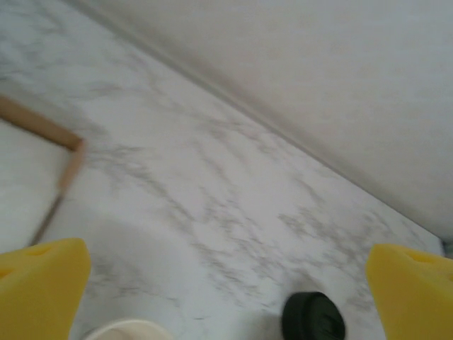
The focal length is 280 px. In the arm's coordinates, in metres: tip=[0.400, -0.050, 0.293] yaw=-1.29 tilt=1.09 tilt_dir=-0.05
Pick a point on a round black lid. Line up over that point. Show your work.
Round black lid: pixel (310, 318)
Spot straight below the gripper: (97, 291)
Gap right in the picture: about 0.275 m
Gap up in the picture: about -0.026 m
Picture right, in the arm's axes = (cos(yaw), sin(yaw)) = (cos(-1.29), sin(-1.29)) = (0.277, -0.961)
Picture up, in the arm's axes = (-sin(yaw), cos(yaw)) = (0.961, 0.277)
Move = gap right * picture right + gap up * picture up = 0.275 * (0.277, -0.961) + (-0.026) * (0.961, 0.277) = (0.051, -0.271) m
Goal = tip + move = (0.400, -0.050) + (0.051, -0.271) = (0.451, -0.321) m
Length of the move = sqrt(0.051^2 + (-0.271)^2) = 0.276 m
Lined up already (within 0.02 m)? 0.276 >= 0.02, so no
